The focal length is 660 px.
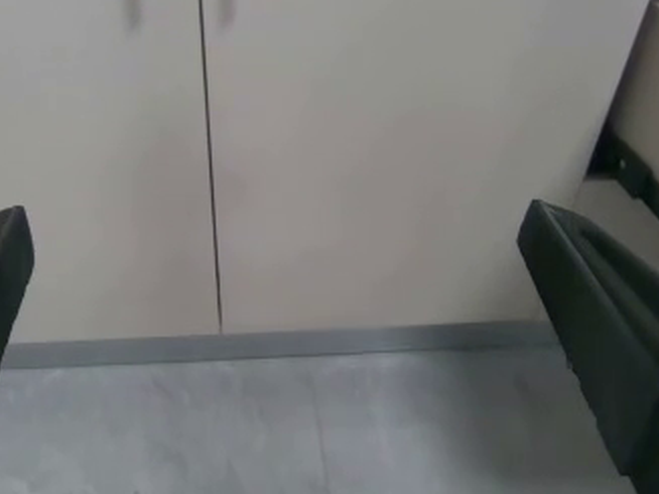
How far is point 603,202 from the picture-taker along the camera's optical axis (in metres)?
0.81

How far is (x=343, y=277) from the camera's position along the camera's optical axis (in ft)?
2.76

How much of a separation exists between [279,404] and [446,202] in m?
0.37

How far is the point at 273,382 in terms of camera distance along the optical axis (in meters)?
0.96

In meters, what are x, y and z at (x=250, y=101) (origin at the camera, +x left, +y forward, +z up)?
(0.080, 0.660, 0.146)

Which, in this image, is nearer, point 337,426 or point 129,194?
point 129,194

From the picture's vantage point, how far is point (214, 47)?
0.62 metres

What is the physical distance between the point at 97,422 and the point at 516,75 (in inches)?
26.95

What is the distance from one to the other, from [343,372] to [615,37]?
556mm

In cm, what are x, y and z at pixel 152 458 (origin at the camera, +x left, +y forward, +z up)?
(23.7, 85.2, -28.4)

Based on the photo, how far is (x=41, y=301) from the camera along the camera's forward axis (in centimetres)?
78.0

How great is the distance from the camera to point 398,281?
0.86m

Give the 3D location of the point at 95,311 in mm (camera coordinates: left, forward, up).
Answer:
(300, 813, -83)

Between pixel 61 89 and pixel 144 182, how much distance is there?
0.13m

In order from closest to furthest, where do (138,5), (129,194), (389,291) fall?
(138,5) < (129,194) < (389,291)

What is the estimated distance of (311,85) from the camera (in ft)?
2.16

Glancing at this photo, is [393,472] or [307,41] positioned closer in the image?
[307,41]

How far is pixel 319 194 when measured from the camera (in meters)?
0.75

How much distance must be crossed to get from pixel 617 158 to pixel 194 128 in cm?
44.8

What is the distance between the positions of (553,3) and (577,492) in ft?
1.94

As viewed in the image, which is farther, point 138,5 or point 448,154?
point 448,154

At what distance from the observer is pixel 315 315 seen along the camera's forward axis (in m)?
0.88

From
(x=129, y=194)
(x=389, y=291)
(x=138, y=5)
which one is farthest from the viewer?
(x=389, y=291)
